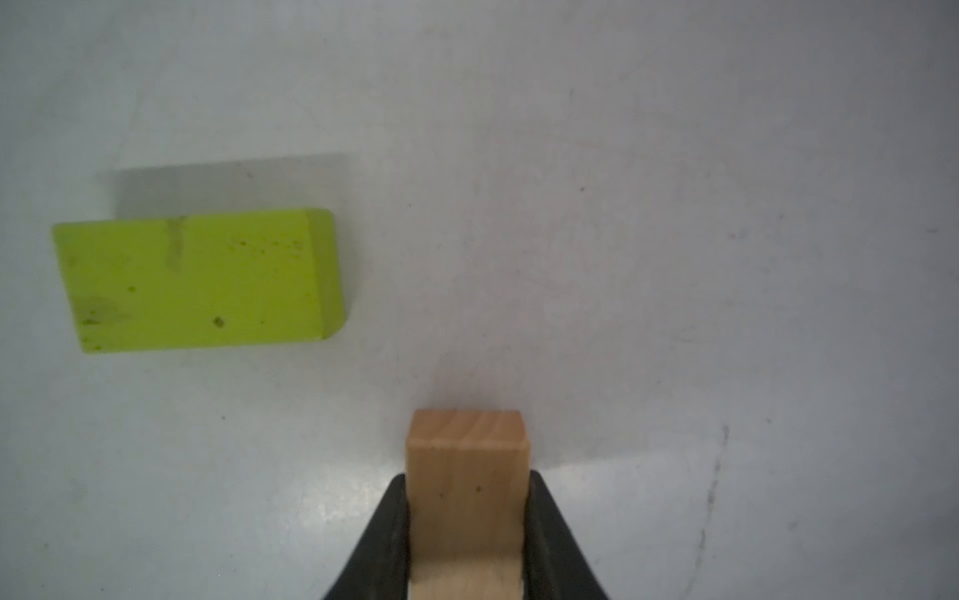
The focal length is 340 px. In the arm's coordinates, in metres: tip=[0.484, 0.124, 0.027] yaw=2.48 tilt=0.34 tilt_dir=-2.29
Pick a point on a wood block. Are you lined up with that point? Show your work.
Wood block: at (467, 498)
Where the gripper would land: (468, 491)
Offset right in the picture ≈ 0.000 m
Offset up in the picture ≈ 0.009 m, ignoring height (the point only appears below the landing spot because of the viewpoint)
Picture right, in the arm's axes = (cos(yaw), sin(yaw)) = (cos(2.48), sin(2.48)) = (-0.789, 0.614)
Picture up, in the arm's axes = (-sin(yaw), cos(yaw)) = (-0.614, -0.789)
Move = offset right × picture right + offset up × picture up = 0.000 × (-0.789, 0.614) + 0.009 × (-0.614, -0.789) = (-0.006, -0.007) m
New position = tip + move = (0.484, 0.124) + (-0.006, -0.007) = (0.478, 0.117) m
Length of the move = √((-0.006)² + (-0.007)²) = 0.009 m
Lined up (within 0.02 m)? 0.009 < 0.02, so yes
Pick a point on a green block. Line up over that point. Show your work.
Green block: at (196, 279)
Where the gripper would land: (468, 491)
Offset right in the picture ≈ -0.063 m
Offset up in the picture ≈ 0.057 m
Picture right, in the arm's axes = (cos(yaw), sin(yaw)) = (cos(2.48), sin(2.48)) = (-0.789, 0.614)
Picture up, in the arm's axes = (-sin(yaw), cos(yaw)) = (-0.614, -0.789)
Move = offset right × picture right + offset up × picture up = -0.063 × (-0.789, 0.614) + 0.057 × (-0.614, -0.789) = (0.015, -0.084) m
New position = tip + move = (0.484, 0.124) + (0.015, -0.084) = (0.499, 0.040) m
Length of the move = √(0.015² + (-0.084)²) = 0.085 m
Lined up before the move (within 0.02 m)? 0.085 ≥ 0.02, so no
